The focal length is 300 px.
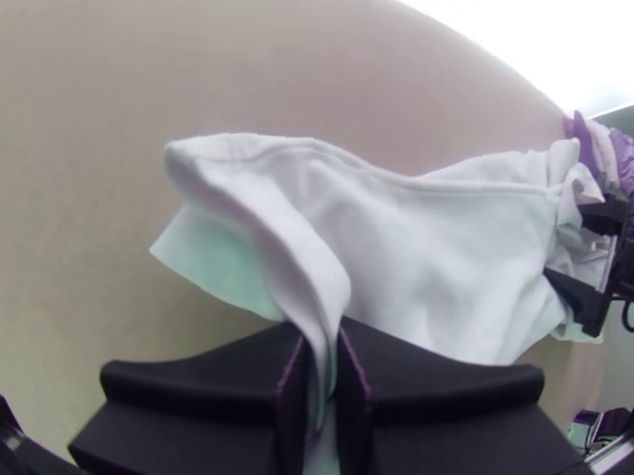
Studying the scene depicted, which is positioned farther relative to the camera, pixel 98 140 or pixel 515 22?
pixel 515 22

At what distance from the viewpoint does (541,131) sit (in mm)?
345

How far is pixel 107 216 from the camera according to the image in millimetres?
123

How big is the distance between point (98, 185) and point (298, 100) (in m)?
0.126

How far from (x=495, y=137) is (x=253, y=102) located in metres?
0.251

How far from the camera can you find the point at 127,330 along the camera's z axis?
12.1 centimetres

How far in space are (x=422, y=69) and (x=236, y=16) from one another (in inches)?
6.48

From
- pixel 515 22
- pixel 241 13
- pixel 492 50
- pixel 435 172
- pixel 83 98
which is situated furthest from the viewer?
pixel 515 22

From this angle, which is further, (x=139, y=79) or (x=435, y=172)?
(x=435, y=172)

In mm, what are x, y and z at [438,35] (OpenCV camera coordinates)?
(132, -221, 258)

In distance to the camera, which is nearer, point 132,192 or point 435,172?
point 132,192

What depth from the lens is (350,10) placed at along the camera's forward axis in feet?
0.678

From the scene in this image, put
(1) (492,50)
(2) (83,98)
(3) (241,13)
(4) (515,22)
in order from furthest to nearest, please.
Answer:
(4) (515,22) → (1) (492,50) → (3) (241,13) → (2) (83,98)

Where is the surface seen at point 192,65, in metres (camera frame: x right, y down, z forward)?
(-0.074, -0.102, 0.148)

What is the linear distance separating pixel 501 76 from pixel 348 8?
0.247 meters

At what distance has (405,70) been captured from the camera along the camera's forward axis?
221mm

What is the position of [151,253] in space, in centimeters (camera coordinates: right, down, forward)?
(-7.9, 0.8, 13.1)

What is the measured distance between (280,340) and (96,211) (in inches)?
4.56

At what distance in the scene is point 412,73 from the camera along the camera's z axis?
0.225 m

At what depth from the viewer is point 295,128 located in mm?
171

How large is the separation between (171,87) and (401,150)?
15.7 cm

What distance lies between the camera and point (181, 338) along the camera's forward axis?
0.132m

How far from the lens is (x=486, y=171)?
23.0cm
